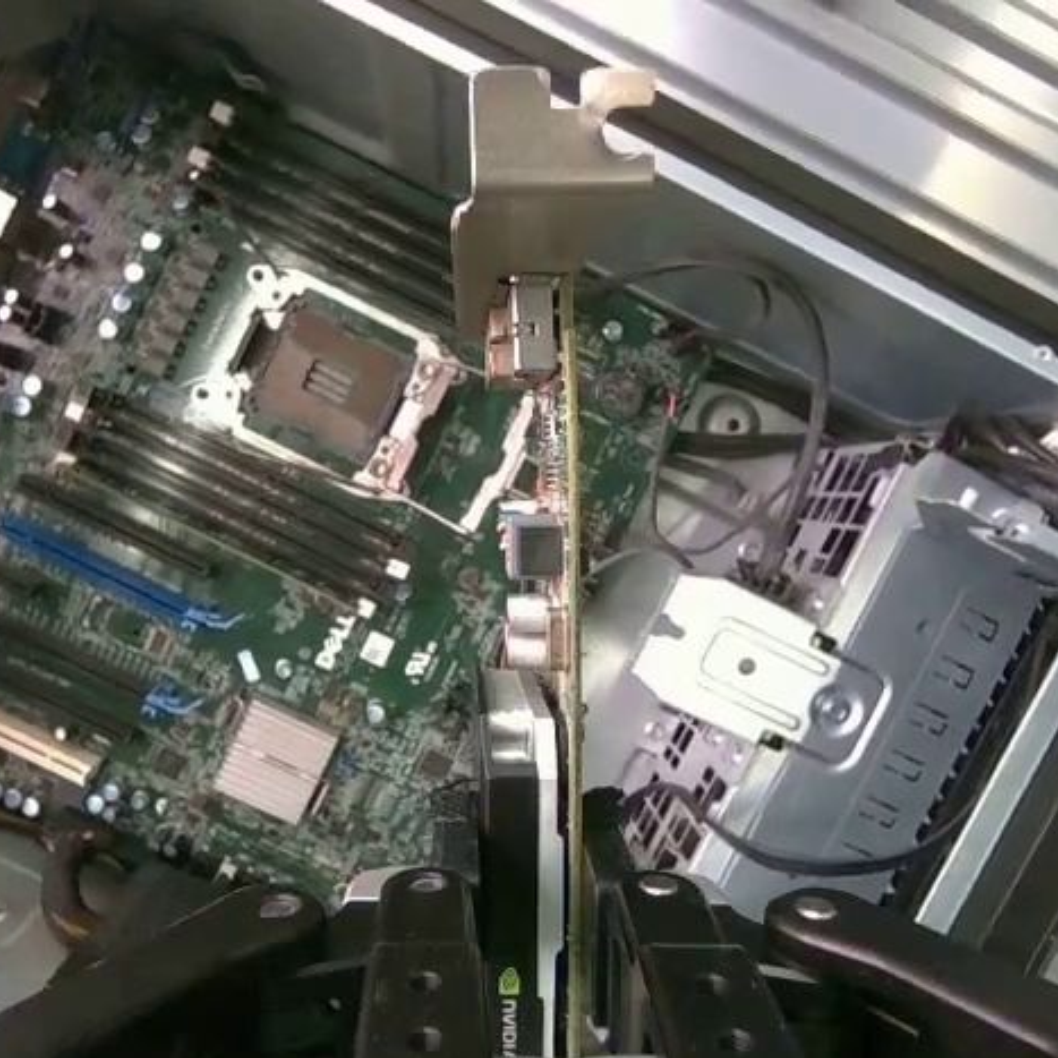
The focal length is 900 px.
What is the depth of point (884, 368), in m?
0.326
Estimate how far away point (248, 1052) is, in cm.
9.5
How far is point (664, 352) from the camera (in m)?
0.386
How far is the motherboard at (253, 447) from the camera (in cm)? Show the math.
Real size: about 31.8 cm
Edge pixels: (143, 845), (338, 145)
Apparent size = sqrt((338 - 143)^2 + (845 - 145)^2) = 727 px
Distance from the camera = focal length * real size / apparent size = 900 * 31.8 / 727 = 39.4 cm
